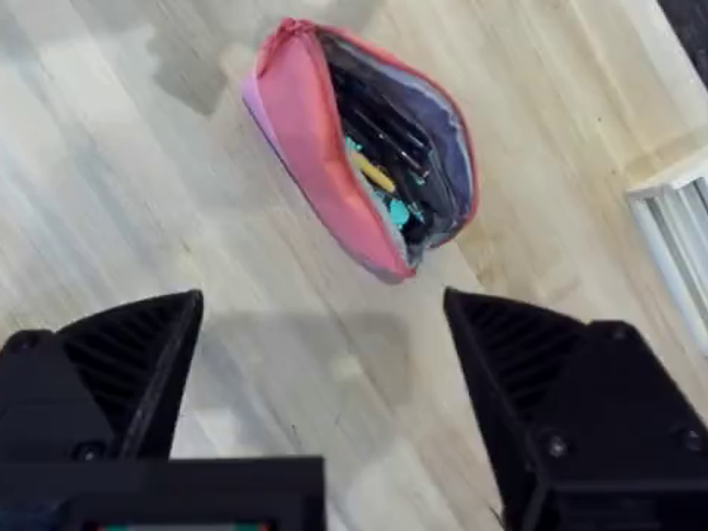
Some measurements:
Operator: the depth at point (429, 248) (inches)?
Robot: 19 in
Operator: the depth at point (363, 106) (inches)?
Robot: 18 in
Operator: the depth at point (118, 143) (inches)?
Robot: 18 in
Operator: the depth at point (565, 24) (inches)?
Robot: 21 in
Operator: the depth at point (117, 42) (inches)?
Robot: 18 in
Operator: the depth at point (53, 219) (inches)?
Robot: 17 in
